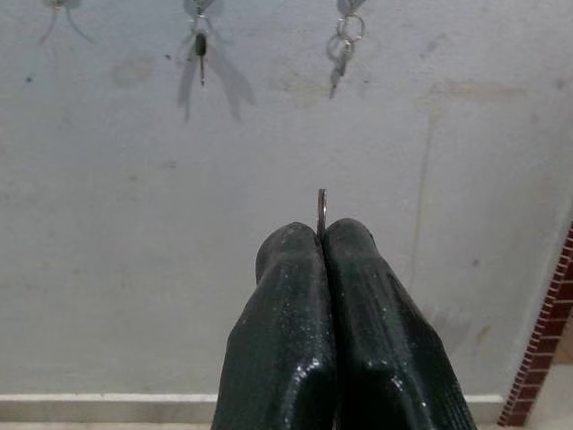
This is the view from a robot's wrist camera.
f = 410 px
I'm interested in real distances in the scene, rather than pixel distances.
> Can you estimate how far the spot at (338, 159) is from the spot at (387, 74)?
Somewhere around 0.168 m.
> Which is closer to where the photo was taken from, the spot at (397, 152) or the spot at (491, 309)?
It looks like the spot at (397, 152) is nearer.
> the depth at the spot at (527, 396)?
0.986 m or so.
> Estimate the real-world distance between the spot at (111, 105) and the spot at (491, 309).
I get 0.881 m.
> What's the z-distance of the spot at (387, 74) from the camera?
Estimated at 0.693 m.
